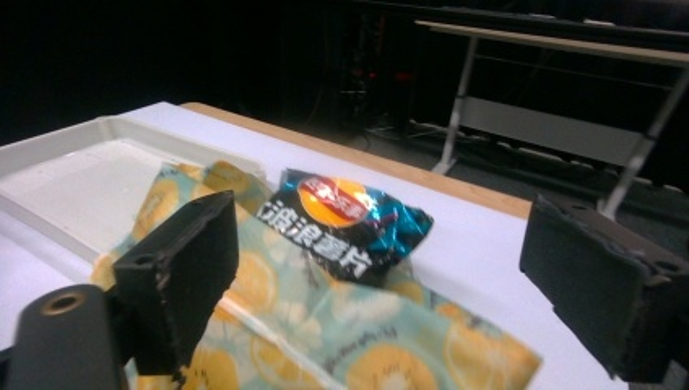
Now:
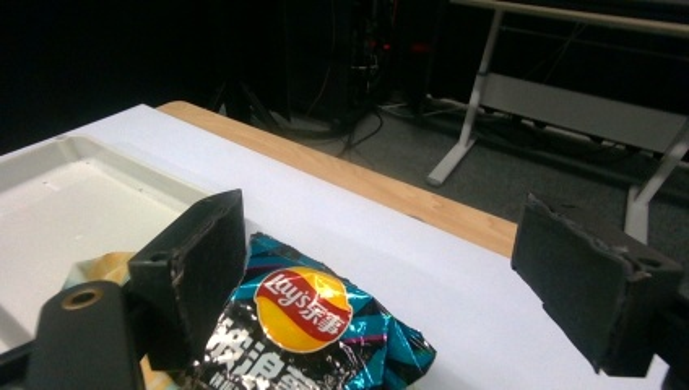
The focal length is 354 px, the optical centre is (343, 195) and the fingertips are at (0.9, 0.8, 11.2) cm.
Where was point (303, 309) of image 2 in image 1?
[333, 200]
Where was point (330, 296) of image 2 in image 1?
[352, 193]
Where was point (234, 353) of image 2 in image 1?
[285, 223]
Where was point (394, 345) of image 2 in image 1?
[402, 223]
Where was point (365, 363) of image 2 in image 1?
[380, 235]
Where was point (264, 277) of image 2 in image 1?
[302, 178]
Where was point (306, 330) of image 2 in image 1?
[336, 213]
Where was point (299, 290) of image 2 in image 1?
[329, 188]
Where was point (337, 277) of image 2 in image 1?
[356, 183]
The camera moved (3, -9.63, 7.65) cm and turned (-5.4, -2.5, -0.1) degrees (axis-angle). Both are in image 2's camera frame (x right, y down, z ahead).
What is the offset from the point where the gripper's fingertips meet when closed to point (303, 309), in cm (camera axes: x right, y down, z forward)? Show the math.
Match in image 1: (333, 200)
Lens distortion: small
With the camera's turn undone = (333, 200) rotated by (5.4, 2.5, 0.1) degrees = (348, 167)
Parallax in y = 167 - 309 = -142 px
Pixels from centre = 167 - 195 = -28 px
Depth = (focal length * move down - pixels from centre * move ahead) / parallax = (354 * (-9.63) - (-28) * 7.65) / (-142) = (-3409.02 - (-214.2)) / (-142) = -3194.82 / (-142) = 22.5 cm
Right of the camera = (x - centre x) * depth / focal length = (303 - 343) * 22.5 / 354 = -2.5 cm
Down from the camera = (y - centre y) * depth / focal length = (309 - 195) * 22.5 / 354 = 7.2 cm
Offset = (right, down, depth) - fingertips = (-2.5, 7.2, 22.5) - (0.9, 0.8, 11.2) = (-3.4, 6.4, 11.3) cm
Would closing now pinch that exact spot? no
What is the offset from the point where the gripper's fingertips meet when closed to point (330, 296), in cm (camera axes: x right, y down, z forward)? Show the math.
Match in image 1: (352, 193)
Lens distortion: small
With the camera's turn undone = (352, 193) rotated by (5.4, 2.5, 0.1) degrees = (368, 160)
Parallax in y = 160 - 296 = -136 px
Pixels from centre = 160 - 195 = -35 px
Depth = (focal length * move down - pixels from centre * move ahead) / parallax = (354 * (-9.63) - (-35) * 7.65) / (-136) = (-3409.02 - (-267.75)) / (-136) = -3141.27 / (-136) = 23.1 cm
Right of the camera = (x - centre x) * depth / focal length = (330 - 343) * 23.1 / 354 = -0.8 cm
Down from the camera = (y - centre y) * depth / focal length = (296 - 195) * 23.1 / 354 = 6.6 cm
Offset = (right, down, depth) - fingertips = (-0.8, 6.6, 23.1) - (0.9, 0.8, 11.2) = (-1.7, 5.8, 11.9) cm
Would closing now pinch that exact spot? no
